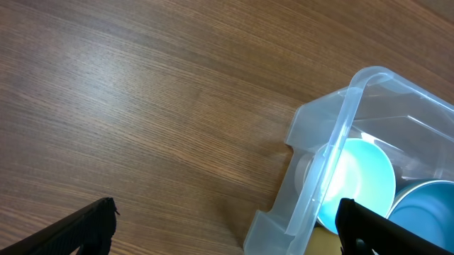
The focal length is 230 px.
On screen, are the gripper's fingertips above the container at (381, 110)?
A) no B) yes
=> A)
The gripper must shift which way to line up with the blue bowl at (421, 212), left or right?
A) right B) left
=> A)
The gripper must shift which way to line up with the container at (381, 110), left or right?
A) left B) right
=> B)
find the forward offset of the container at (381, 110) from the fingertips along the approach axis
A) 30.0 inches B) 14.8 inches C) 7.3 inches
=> C)
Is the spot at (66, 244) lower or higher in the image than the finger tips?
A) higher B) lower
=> B)
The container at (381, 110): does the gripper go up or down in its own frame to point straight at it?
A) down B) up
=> A)
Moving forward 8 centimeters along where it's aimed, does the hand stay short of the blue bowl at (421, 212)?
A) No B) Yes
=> B)
